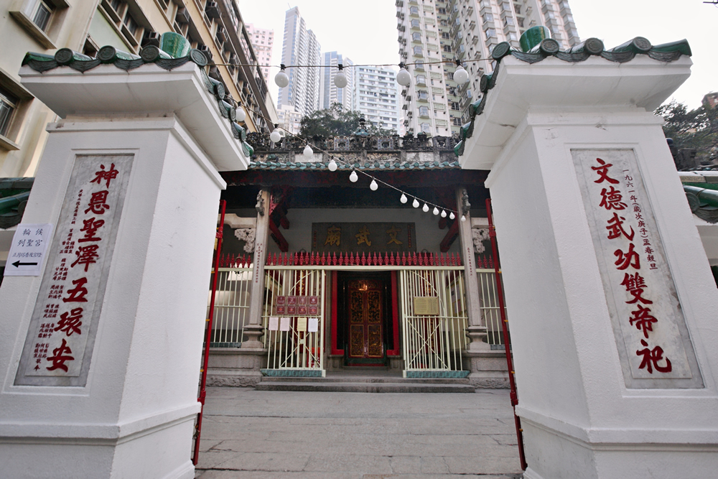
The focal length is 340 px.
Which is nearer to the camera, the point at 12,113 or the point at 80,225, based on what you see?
the point at 80,225

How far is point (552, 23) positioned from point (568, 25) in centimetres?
224

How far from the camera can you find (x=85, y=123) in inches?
95.1

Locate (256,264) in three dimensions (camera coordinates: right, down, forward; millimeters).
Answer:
(-2243, 551, 7449)

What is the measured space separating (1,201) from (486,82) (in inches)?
192

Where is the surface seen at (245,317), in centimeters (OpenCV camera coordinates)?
(-245, 167, 732)

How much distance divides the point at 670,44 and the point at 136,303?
3.74 m

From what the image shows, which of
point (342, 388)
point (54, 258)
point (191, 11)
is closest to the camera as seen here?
point (54, 258)

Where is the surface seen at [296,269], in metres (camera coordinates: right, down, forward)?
(-1.41, 0.68, 7.61)

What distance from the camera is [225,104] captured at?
2.70 metres

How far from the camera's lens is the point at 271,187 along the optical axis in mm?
8125

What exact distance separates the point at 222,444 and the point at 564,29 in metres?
43.0

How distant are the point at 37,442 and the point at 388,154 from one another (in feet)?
28.7

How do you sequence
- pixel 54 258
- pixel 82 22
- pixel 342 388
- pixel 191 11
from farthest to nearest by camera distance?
pixel 191 11 > pixel 82 22 > pixel 342 388 > pixel 54 258

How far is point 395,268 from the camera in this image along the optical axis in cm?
746

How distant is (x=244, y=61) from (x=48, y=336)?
22.2 metres

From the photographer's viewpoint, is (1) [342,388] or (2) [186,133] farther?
(1) [342,388]

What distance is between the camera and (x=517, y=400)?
2613 mm

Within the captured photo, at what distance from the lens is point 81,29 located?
7891 mm

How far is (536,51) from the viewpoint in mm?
2309

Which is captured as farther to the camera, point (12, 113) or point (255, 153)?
point (255, 153)

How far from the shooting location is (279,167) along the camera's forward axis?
300 inches

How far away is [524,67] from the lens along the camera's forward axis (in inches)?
87.7
